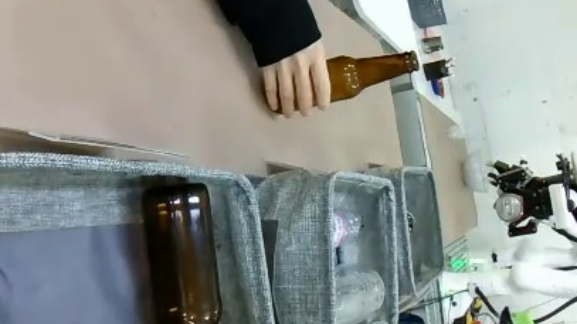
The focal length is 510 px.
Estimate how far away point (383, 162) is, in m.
1.040
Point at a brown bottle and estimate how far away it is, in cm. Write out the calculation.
Position in the image: (353, 75)
Endpoints: (330, 79), (411, 72)
Size in pixels = √((411 − 330)² + (79 − 72)²) = 81 px
Actual size ≈ 9.9 cm
Depth = focal length × actual size / size in pixels = 510 × 9.9 / 81 = 62.3 cm
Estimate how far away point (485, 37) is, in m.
3.409
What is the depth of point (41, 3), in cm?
35.8
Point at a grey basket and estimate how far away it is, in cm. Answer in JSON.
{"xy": [297, 200], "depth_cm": 51.1}
